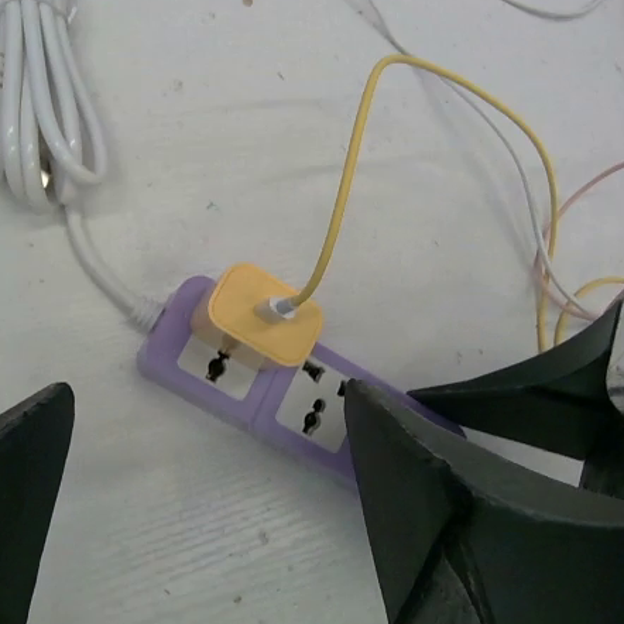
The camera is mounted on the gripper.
Which has less clearance from the photo's bottom edge, the purple power strip or the yellow plug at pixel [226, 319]? the purple power strip
If y grows downward from the top of the photo, does the purple power strip have a smaller y than the yellow plug? no
